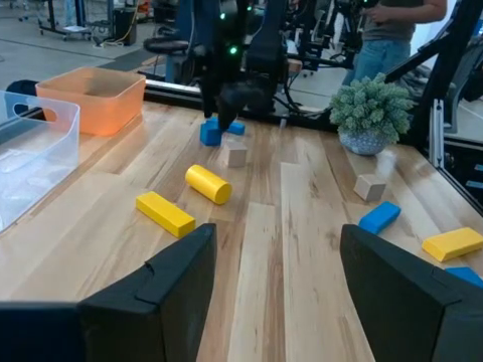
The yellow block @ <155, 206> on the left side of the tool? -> yes
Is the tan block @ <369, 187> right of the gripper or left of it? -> Hmm, right.
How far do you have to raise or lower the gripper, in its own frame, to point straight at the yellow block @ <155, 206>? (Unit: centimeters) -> The gripper should go 9.4 cm down.
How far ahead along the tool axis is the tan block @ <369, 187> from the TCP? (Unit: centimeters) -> Around 35.1 cm forward.
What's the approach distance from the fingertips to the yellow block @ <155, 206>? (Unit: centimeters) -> Estimated 24.0 cm.
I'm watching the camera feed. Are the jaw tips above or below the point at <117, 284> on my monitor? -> The jaw tips appear above the point at <117, 284> in the shot.
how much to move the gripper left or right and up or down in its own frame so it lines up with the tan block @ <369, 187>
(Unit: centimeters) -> Go 15.7 cm right and 11.2 cm down.
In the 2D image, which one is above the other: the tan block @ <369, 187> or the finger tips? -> The tan block @ <369, 187> appears above the finger tips in the 2D image.
